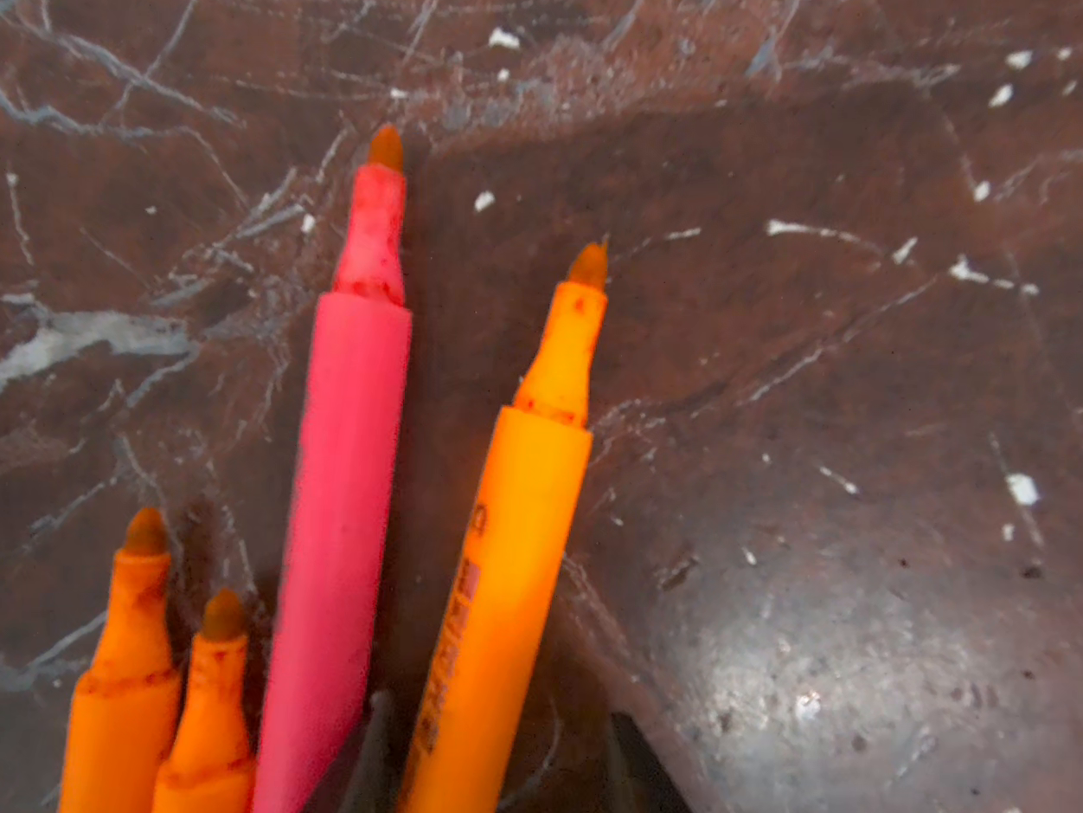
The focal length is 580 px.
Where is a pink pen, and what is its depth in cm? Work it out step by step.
Position in the image: (339, 512)
Endpoints: (291, 504), (388, 517)
Apparent span = √((388 − 291)² + (517 − 504)²) = 98 px
True span ≈ 1.5 cm
Distance = focal length × true span ÷ apparent span = 580 × 1.5 ÷ 98 = 8.9 cm
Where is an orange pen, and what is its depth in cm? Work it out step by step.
Position in the image: (501, 547)
Endpoints: (454, 582), (549, 608)
Apparent span = √((549 − 454)² + (608 − 582)²) = 98 px
True span ≈ 1.5 cm
Distance = focal length × true span ÷ apparent span = 580 × 1.5 ÷ 98 = 8.9 cm
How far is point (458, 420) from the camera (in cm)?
9.9
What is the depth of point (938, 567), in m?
0.094
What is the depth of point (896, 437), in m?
0.095
